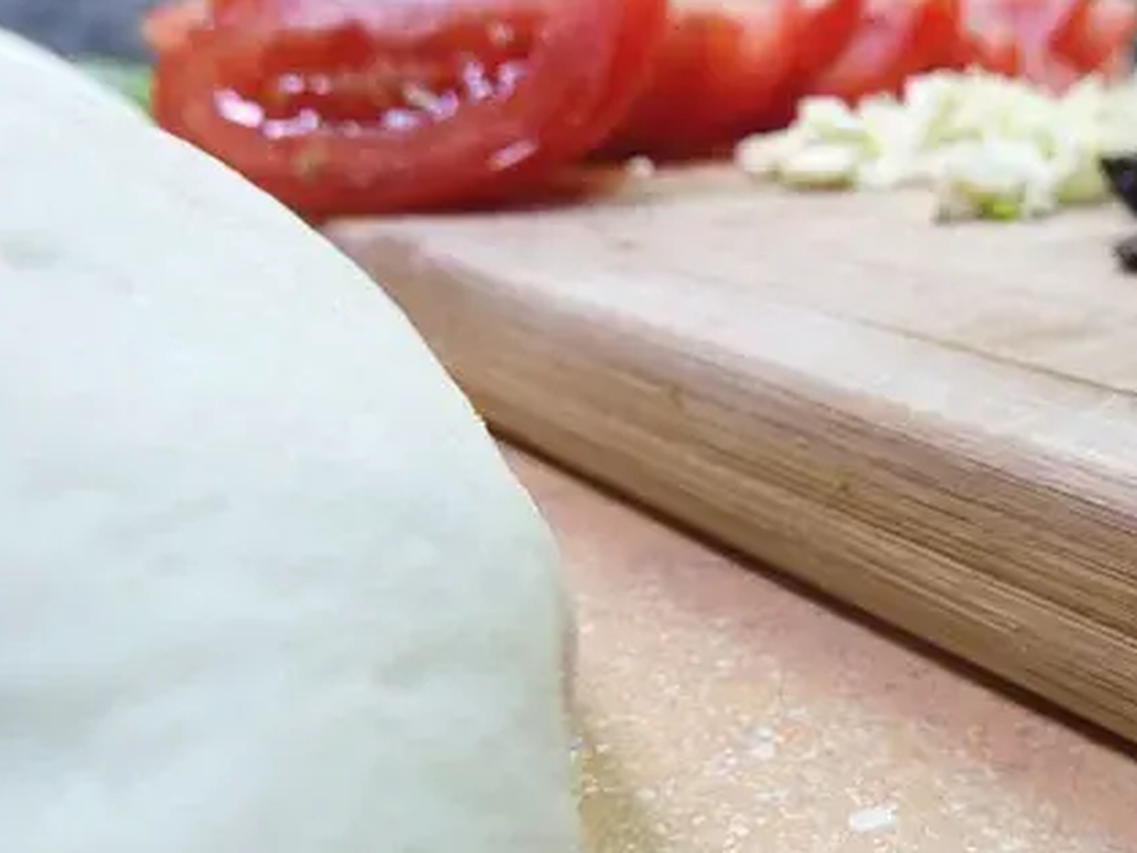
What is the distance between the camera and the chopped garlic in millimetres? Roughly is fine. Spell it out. three hundred thirty-six millimetres
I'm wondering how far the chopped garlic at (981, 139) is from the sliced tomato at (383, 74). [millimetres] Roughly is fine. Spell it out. seventy-eight millimetres
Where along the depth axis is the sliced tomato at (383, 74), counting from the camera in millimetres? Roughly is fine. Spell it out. three hundred seventeen millimetres
